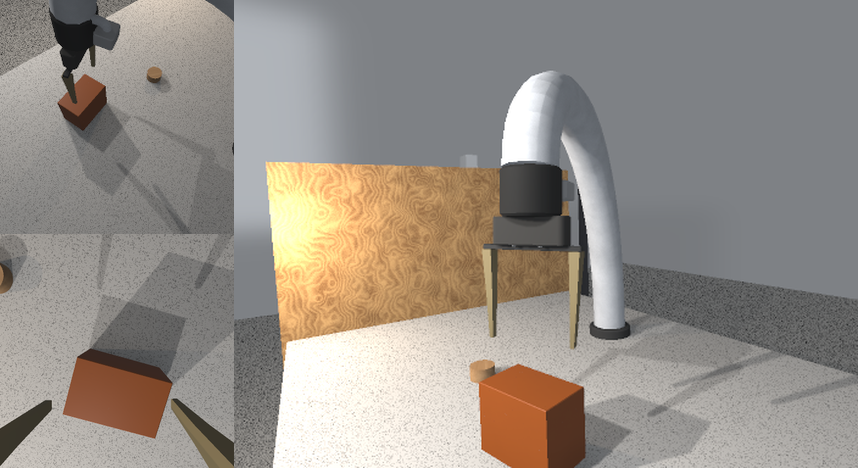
Input: Quick one: the surface at (52, 327) or the box seen at (118, 393), which is farther out from the camera?
Output: The surface at (52, 327)
Input: Tell me the distance from the viewpoint to the surface at (121, 297).
Output: 285 mm
Input: Guess how far the surface at (174, 273) is from the lens.
Output: 279 mm
Input: Could you check which is nearer to the camera, the surface at (157, 442) or the surface at (153, 394)?
Output: The surface at (153, 394)
Input: Estimate the distance that separates the box seen at (118, 393) and the surface at (64, 457).
Output: 179 mm
Input: what is distance of the surface at (160, 431) to the camera
Output: 307 mm
Input: Please estimate how far the surface at (174, 273) lies from the surface at (52, 327).
Output: 189 mm
Input: what depth is the surface at (64, 457) at
Output: 317 mm
